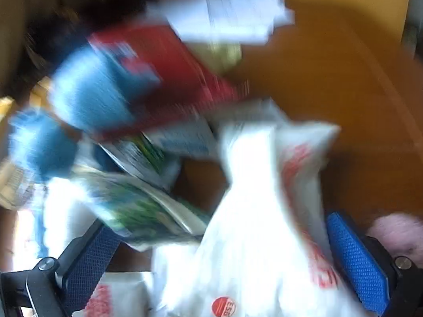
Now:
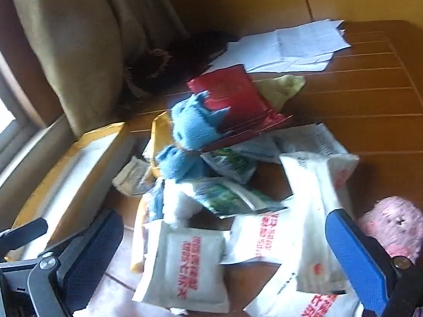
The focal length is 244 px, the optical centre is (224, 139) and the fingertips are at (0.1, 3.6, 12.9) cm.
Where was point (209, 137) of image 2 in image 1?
[113, 110]
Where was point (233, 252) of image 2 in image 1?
[162, 303]
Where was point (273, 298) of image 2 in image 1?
out of view
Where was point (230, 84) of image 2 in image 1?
[150, 41]
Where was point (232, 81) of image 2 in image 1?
[154, 39]
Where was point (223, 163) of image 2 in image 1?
[134, 158]
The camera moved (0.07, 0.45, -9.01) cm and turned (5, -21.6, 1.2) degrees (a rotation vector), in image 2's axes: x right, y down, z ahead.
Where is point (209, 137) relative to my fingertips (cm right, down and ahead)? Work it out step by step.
Same point in image 1: (113, 110)
Lens distortion: too large to triangulate
Estimated depth: about 20.8 cm
Right of the camera = (x - centre x) * depth / focal length = (209 - 224) * 20.8 / 244 = -1.3 cm
Down from the camera = (y - centre y) * depth / focal length = (137 - 139) * 20.8 / 244 = -0.2 cm
From the fingertips = (right, down, depth) - fingertips = (-1.3, -0.2, 20.8) - (0.1, 3.6, 12.9) = (-1.4, -3.8, 7.9) cm
Between the fingers? no
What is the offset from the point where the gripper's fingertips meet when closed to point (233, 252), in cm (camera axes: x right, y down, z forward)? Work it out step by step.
Same point in image 1: (162, 303)
Lens distortion: too large to triangulate
Estimated depth: about 19.5 cm
Right of the camera: about 0.8 cm
Down from the camera: about 9.7 cm
From the fingertips = (right, down, depth) - fingertips = (0.8, 9.7, 19.5) - (0.1, 3.6, 12.9) = (0.7, 6.1, 6.6) cm
Between the fingers? no
